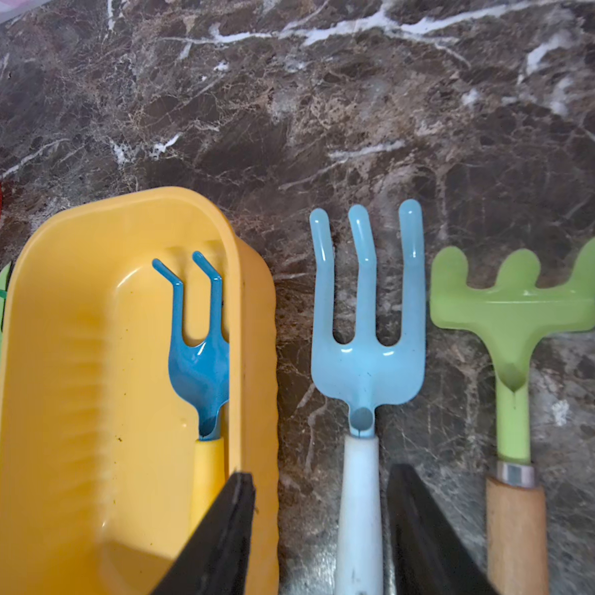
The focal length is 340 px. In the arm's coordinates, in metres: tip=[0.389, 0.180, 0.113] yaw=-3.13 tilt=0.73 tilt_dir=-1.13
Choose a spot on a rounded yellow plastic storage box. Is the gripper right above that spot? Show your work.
Rounded yellow plastic storage box: pixel (96, 429)
Going straight down, the gripper lands at: (369, 437)
Gap right in the picture: about -0.188 m
Gap up in the picture: about -0.008 m (as if seen from straight overhead; perspective puts the point's pixel above the landing spot)
Picture right, in the arm's axes = (cos(yaw), sin(yaw)) = (cos(-3.13), sin(-3.13)) = (-1.000, -0.012)
Picture up, in the arm's axes = (-sin(yaw), cos(yaw)) = (0.012, -1.000)
Move = gap right * picture right + gap up * picture up = -0.188 * (-1.000, -0.012) + (-0.008) * (0.012, -1.000) = (0.188, 0.010) m
Target = tip + move = (0.389, 0.180) + (0.188, 0.010) = (0.577, 0.190) m
Length of the move = sqrt(0.188^2 + 0.010^2) = 0.188 m
Lined up (within 0.02 m)? 0.188 >= 0.02, so no
